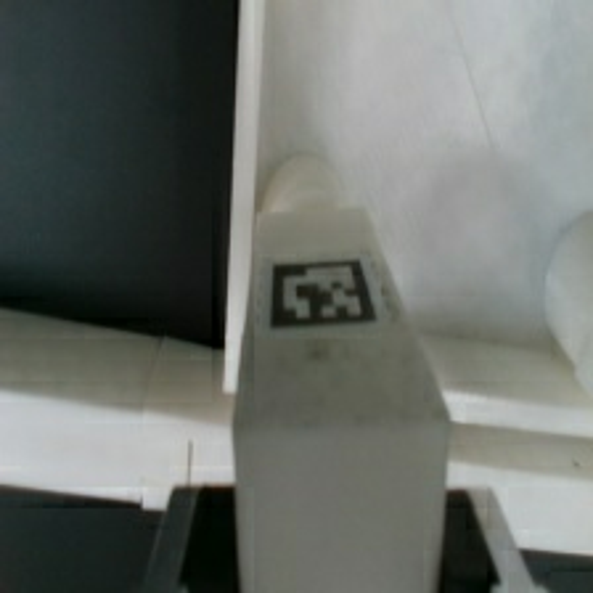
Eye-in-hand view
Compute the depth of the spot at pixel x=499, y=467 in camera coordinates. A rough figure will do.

0.15 meters

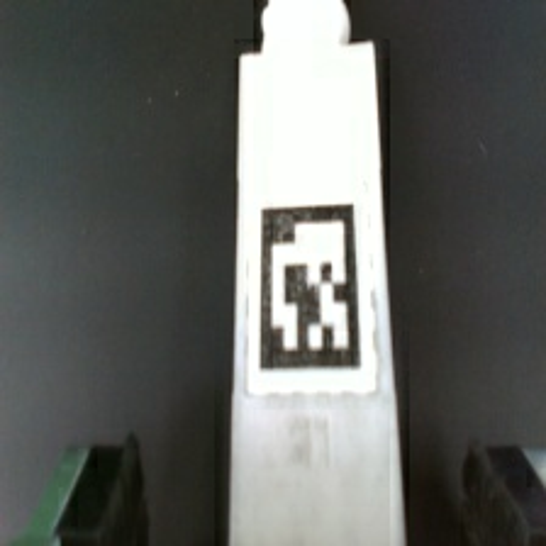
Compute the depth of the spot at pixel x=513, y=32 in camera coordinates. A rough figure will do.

0.12 meters

